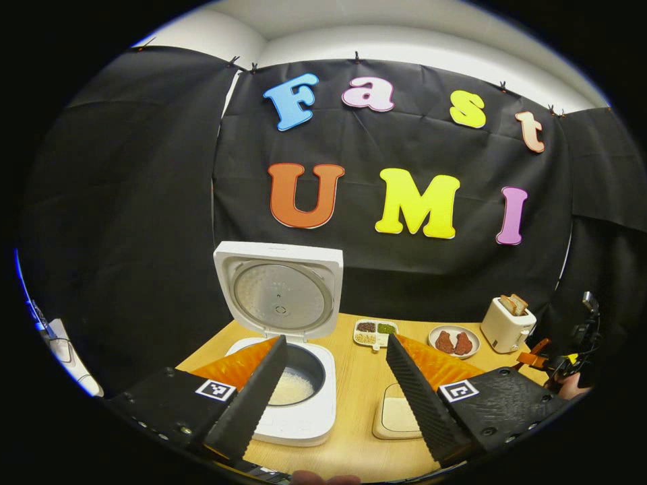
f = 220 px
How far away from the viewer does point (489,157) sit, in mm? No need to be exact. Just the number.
633

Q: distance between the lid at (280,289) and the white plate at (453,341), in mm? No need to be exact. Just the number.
574

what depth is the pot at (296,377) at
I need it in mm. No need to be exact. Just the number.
386

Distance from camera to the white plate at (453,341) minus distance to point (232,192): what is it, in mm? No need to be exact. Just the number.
-324

